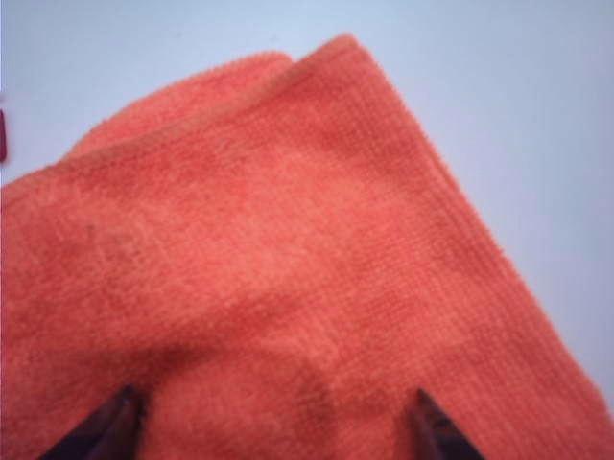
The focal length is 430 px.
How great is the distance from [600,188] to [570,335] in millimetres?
53

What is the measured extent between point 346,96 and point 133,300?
0.079 m

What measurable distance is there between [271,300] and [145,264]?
3.0 centimetres

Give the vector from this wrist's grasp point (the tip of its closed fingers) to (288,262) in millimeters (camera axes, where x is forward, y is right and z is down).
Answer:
(12, 3, -30)

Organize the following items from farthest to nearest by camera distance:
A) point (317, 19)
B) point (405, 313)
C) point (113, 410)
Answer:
point (317, 19) > point (405, 313) > point (113, 410)

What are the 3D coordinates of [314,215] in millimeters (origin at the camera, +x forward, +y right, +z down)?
(114, 0, -4)

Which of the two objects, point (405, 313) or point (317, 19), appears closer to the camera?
point (405, 313)

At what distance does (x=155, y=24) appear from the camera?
0.156 meters

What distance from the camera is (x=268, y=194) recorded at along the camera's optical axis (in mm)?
115

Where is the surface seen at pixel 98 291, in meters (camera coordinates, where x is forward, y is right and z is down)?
(0.100, -0.049, 0.014)

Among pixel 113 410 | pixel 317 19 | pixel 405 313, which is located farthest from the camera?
pixel 317 19

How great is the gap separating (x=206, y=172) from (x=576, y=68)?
0.144 meters

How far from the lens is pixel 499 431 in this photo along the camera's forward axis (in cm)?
10.4

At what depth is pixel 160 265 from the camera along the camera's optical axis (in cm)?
10.3

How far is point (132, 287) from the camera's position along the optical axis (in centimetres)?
10.0

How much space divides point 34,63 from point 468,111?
148 millimetres

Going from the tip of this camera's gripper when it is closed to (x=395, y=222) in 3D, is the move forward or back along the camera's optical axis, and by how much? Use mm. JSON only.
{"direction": "forward", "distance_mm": 22}

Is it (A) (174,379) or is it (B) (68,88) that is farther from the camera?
(B) (68,88)

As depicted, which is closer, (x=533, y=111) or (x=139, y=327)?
(x=139, y=327)

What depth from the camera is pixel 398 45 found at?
16.2 cm

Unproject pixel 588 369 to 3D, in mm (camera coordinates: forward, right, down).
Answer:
(122, 76, 39)

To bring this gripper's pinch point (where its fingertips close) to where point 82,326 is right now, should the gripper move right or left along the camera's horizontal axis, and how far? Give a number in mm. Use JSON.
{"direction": "left", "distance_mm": 43}

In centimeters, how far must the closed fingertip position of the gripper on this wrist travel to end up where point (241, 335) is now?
1.7

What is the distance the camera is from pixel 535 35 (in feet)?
0.556

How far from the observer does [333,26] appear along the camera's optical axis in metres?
0.163

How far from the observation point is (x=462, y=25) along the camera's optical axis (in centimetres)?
16.8

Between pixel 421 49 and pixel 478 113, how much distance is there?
0.033 metres
